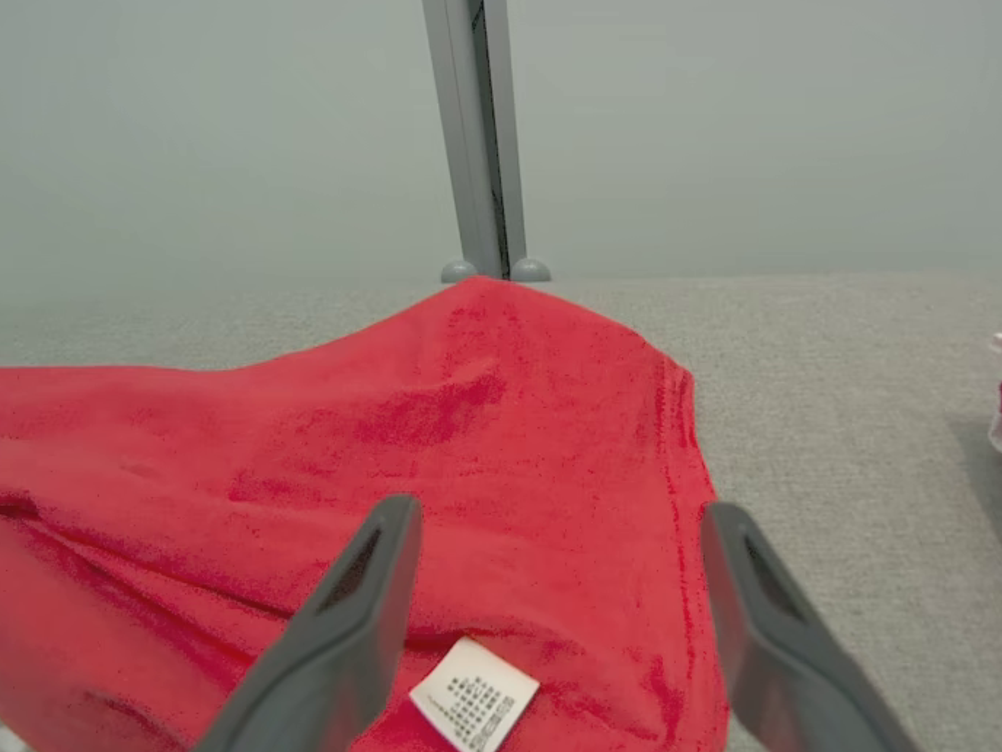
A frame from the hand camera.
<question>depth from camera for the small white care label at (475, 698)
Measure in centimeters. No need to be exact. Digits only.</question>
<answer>18</answer>
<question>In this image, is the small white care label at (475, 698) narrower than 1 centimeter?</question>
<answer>no</answer>
